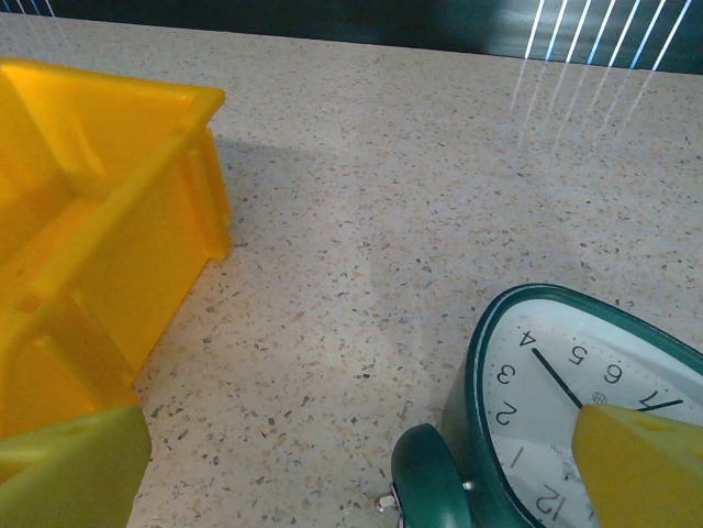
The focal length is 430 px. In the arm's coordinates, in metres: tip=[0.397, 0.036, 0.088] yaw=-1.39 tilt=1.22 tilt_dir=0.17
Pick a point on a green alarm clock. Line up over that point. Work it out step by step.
Green alarm clock: pixel (553, 351)
Going straight down, the gripper lands at: (354, 519)
Gap right in the image ≈ 0.065 m
Gap up in the image ≈ 0.039 m
Image right, in the arm's axes = (cos(yaw), sin(yaw)) = (cos(-1.39), sin(-1.39)) = (0.180, -0.984)
Image up, in the arm's axes = (-sin(yaw), cos(yaw)) = (0.984, 0.180)
Move = gap right × image right + gap up × image up = 0.065 × (0.180, -0.984) + 0.039 × (0.984, 0.180) = (0.050, -0.057) m
Goal = tip + move = (0.397, 0.036) + (0.050, -0.057) = (0.447, -0.021) m
Distance to move = √(0.050² + (-0.057)²) = 0.076 m
Lined up to begin with (within 0.02 m)? 0.076 ≥ 0.02, so no
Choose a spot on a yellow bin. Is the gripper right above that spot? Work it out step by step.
Yellow bin: pixel (115, 208)
Going straight down, the gripper lands at: (354, 519)
Gap right in the image ≈ -0.079 m
Gap up in the image ≈ 0.072 m
Image right, in the arm's axes = (cos(yaw), sin(yaw)) = (cos(-1.39), sin(-1.39)) = (0.180, -0.984)
Image up, in the arm's axes = (-sin(yaw), cos(yaw)) = (0.984, 0.180)
Move = gap right × image right + gap up × image up = -0.079 × (0.180, -0.984) + 0.072 × (0.984, 0.180) = (0.057, 0.091) m
Goal = tip + move = (0.397, 0.036) + (0.057, 0.091) = (0.454, 0.127) m
Distance to move = √(0.057² + 0.091²) = 0.107 m
Lined up (within 0.02 m)? 0.107 ≥ 0.02, so no
